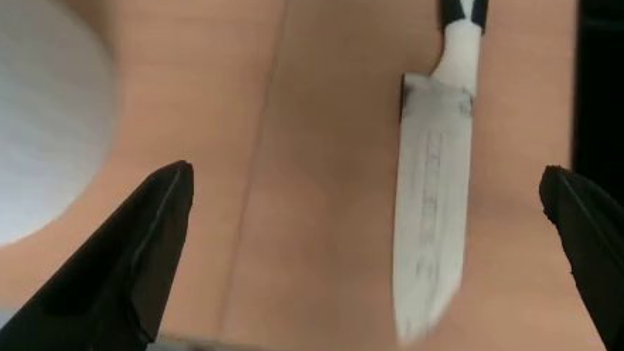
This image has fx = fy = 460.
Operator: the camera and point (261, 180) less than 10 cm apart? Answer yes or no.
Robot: No.
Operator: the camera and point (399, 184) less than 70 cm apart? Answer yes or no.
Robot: Yes.
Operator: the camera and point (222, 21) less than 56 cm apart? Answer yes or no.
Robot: Yes.
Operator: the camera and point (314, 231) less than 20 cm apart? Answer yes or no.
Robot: No.
